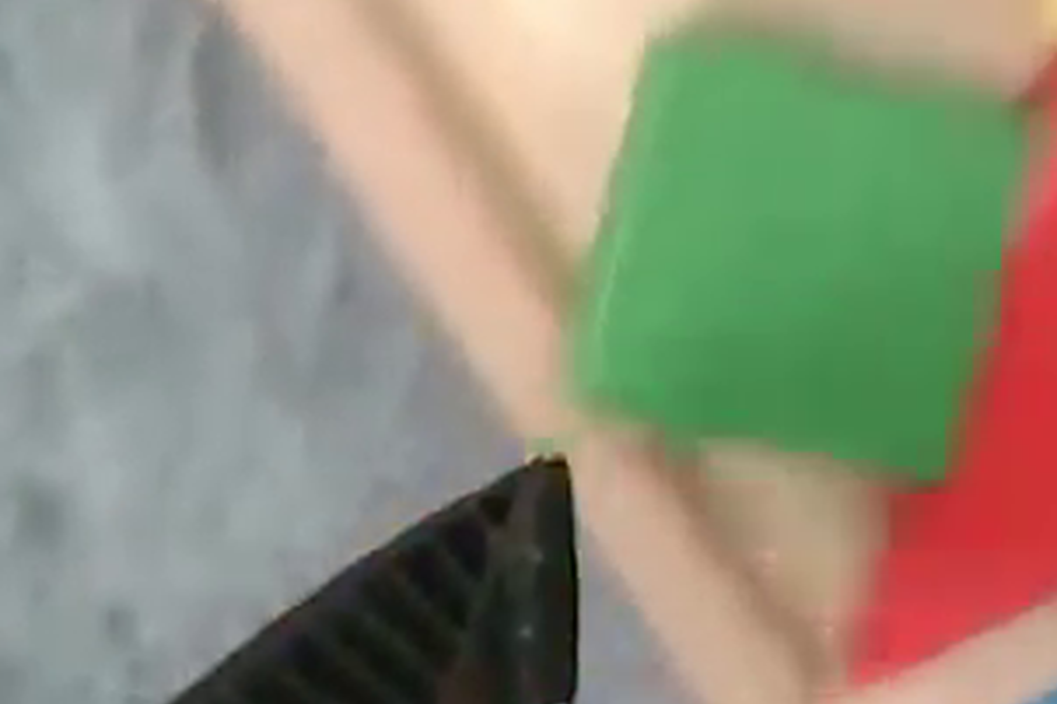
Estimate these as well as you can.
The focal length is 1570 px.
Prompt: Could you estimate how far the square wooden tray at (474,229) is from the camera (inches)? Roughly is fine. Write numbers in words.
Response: Six inches.

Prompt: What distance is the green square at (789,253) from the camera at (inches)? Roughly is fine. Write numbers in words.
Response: Six inches.

